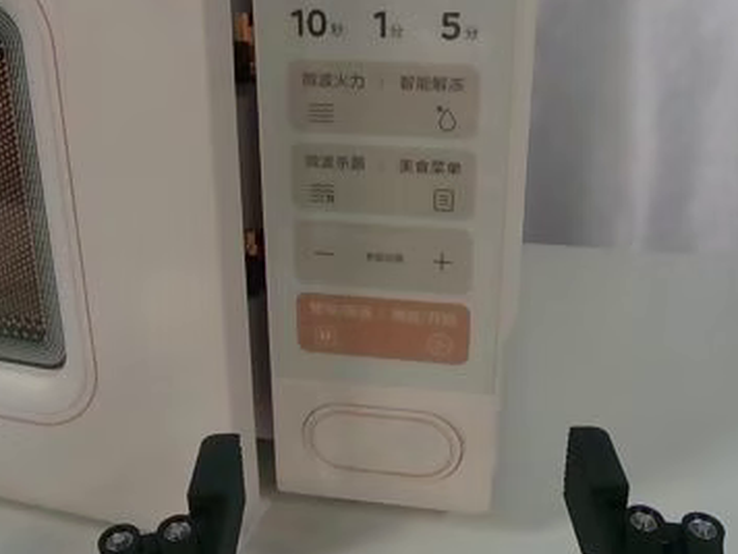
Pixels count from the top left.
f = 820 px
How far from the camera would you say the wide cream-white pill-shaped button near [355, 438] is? I'd estimate 29.3 cm.
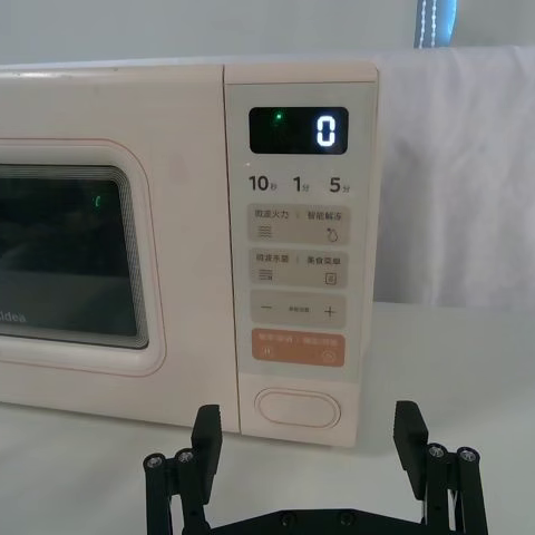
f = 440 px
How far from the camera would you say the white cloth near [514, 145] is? I'd estimate 54.4 cm.
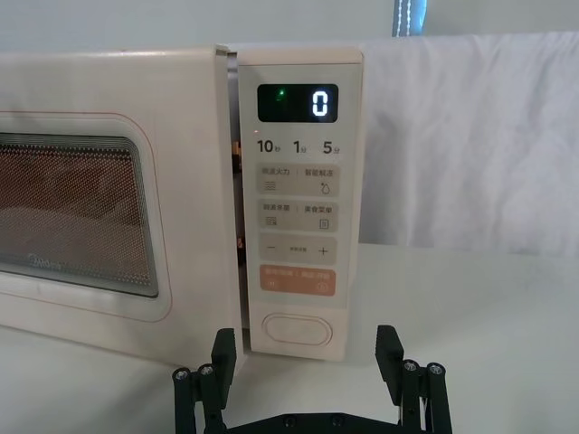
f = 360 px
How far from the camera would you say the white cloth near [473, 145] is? I'd estimate 55.6 cm.
